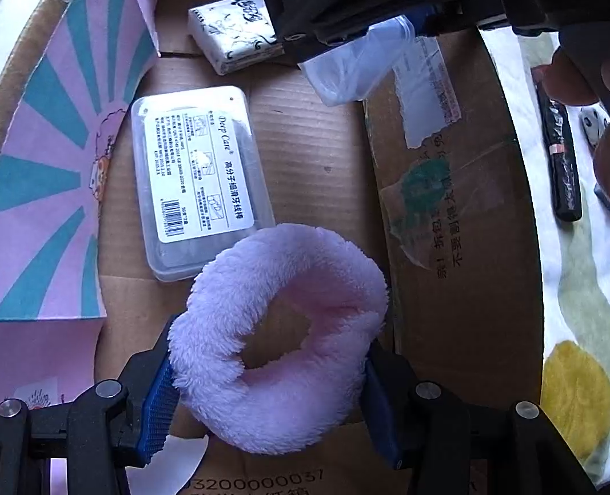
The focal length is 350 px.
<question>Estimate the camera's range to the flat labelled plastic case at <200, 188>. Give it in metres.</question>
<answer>About 0.144 metres</answer>
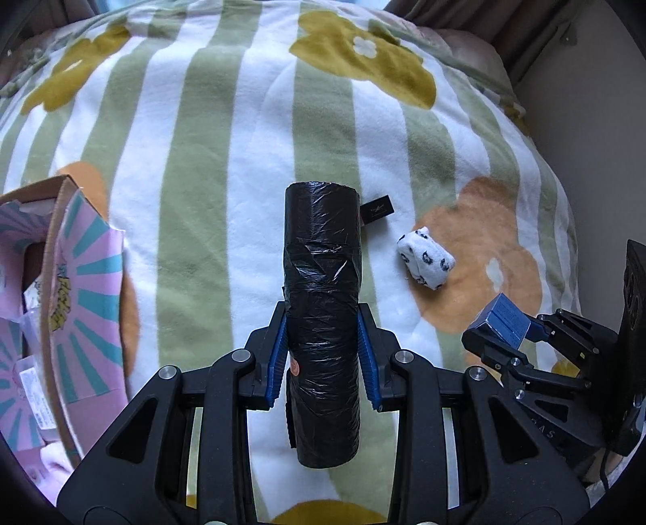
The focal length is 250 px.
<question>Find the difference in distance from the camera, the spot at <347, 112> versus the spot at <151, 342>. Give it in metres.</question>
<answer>About 0.093 metres</answer>
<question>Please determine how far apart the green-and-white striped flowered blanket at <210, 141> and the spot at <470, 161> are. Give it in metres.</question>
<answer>About 0.331 metres</answer>
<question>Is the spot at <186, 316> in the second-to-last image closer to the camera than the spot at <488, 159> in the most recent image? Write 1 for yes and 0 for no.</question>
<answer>1</answer>
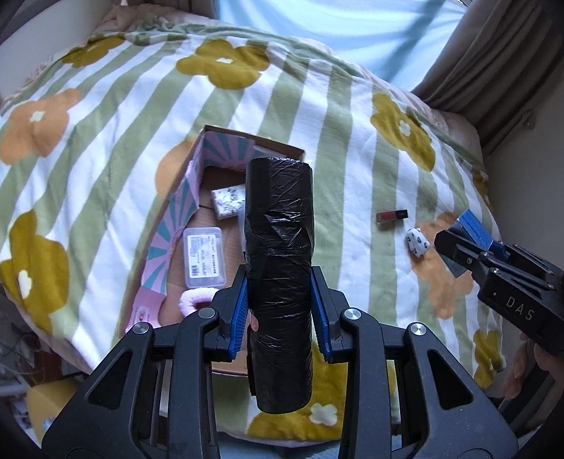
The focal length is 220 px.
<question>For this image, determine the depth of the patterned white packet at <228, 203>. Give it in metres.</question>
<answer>About 0.344 metres</answer>
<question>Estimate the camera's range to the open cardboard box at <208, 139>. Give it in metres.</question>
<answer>About 0.325 metres</answer>
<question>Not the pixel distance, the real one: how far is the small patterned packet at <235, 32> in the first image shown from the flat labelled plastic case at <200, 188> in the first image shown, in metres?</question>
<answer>About 0.099 metres</answer>
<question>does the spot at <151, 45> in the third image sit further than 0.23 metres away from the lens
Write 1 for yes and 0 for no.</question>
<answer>1</answer>
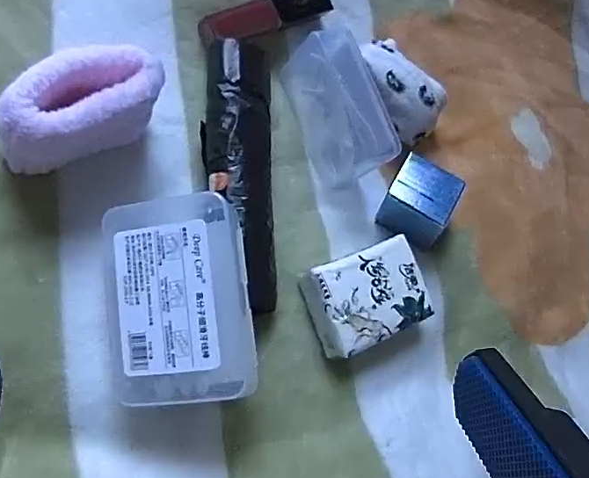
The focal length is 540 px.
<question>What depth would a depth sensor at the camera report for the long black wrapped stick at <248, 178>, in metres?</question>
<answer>About 0.271 metres</answer>
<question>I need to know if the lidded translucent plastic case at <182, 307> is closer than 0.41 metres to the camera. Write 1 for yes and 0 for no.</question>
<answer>1</answer>
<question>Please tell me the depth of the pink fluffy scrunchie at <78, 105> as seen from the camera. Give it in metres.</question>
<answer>About 0.206 metres</answer>
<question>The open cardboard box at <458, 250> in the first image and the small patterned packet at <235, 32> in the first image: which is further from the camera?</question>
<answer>The small patterned packet</answer>
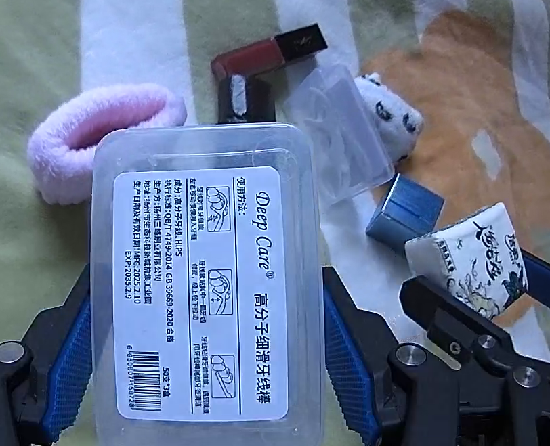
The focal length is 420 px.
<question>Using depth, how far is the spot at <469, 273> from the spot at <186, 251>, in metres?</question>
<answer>About 0.121 metres</answer>
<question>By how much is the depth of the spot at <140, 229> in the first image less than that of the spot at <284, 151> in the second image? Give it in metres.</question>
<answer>0.090 metres</answer>
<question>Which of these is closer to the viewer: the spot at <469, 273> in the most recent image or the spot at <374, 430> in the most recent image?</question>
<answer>The spot at <374, 430> in the most recent image</answer>
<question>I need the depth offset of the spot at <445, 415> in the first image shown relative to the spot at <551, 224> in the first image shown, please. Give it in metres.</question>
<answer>About -0.185 metres</answer>
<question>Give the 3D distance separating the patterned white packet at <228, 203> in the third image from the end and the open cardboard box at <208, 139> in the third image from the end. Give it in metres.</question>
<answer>About 0.109 metres</answer>
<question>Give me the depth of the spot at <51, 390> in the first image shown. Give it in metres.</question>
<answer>About 0.097 metres</answer>
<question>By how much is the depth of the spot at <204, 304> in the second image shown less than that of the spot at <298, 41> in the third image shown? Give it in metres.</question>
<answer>0.359 metres</answer>
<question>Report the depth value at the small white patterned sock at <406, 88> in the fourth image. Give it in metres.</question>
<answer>About 0.311 metres</answer>
